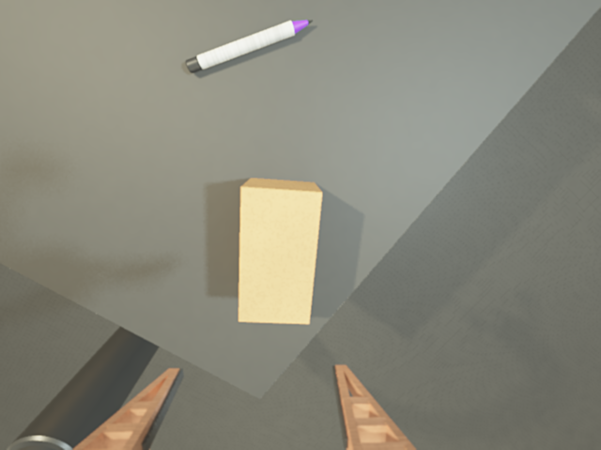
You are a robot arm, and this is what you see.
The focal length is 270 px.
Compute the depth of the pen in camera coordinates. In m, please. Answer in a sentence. The pen sits about 0.238 metres away.
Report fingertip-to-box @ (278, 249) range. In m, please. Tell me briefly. My estimate: 0.123 metres.
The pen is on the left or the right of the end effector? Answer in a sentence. I'd say left.
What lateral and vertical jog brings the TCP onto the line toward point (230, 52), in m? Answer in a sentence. Adjust 0.040 metres to the left and 0.168 metres up.
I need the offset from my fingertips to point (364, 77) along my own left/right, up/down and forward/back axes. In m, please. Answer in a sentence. The fingertips need to go 0.083 metres to the right, 0.152 metres up and 0.193 metres forward.
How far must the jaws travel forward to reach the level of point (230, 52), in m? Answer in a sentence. I'd say 0.179 metres.
